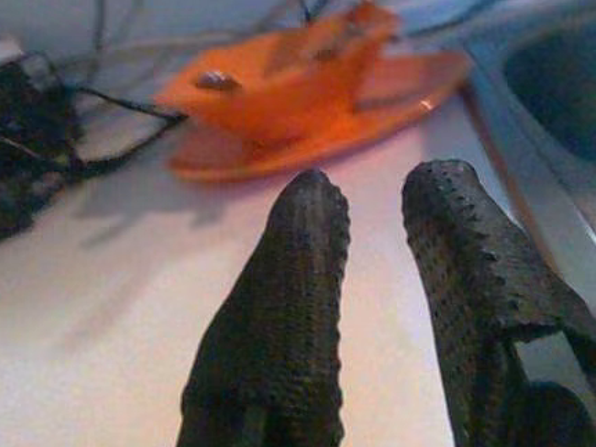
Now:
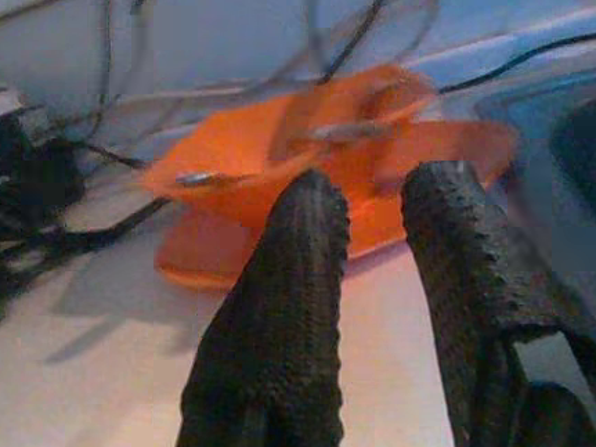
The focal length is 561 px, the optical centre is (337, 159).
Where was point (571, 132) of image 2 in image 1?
[523, 61]
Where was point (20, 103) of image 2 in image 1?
[19, 49]
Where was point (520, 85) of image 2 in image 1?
[480, 25]
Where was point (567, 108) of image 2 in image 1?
[519, 42]
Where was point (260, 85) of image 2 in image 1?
[247, 30]
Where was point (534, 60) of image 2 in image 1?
[491, 6]
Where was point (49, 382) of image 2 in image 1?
[86, 259]
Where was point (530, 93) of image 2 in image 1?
[488, 31]
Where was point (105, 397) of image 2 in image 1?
[140, 261]
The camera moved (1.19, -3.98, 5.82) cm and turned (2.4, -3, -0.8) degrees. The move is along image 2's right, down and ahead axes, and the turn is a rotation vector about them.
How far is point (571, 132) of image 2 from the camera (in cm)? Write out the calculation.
In image 1: (523, 61)
Lens distortion: small
Corrected for the turn = (523, 61) rotated by (-2.4, 3, 0.8) degrees = (556, 86)
Shift in y = 86 - 132 = -46 px
Pixels from centre = 86 - 159 = -73 px
Depth = (focal length × move down - pixels from centre × move ahead) / shift = (561 × (-3.98) - (-73) × 5.82) / (-46) = (-2232.78 - (-424.86)) / (-46) = -1807.92 / (-46) = 39.3 cm
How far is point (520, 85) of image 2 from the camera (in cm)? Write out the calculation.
In image 1: (480, 25)
Lens distortion: small
Corrected for the turn = (480, 25) rotated by (-2.4, 3, 0.8) degrees = (512, 50)
Shift in y = 50 - 85 = -35 px
Pixels from centre = 50 - 159 = -109 px
Depth = (focal length × move down - pixels from centre × move ahead) / shift = (561 × (-3.98) - (-109) × 5.82) / (-35) = (-2232.78 - (-634.38)) / (-35) = -1598.4 / (-35) = 45.7 cm
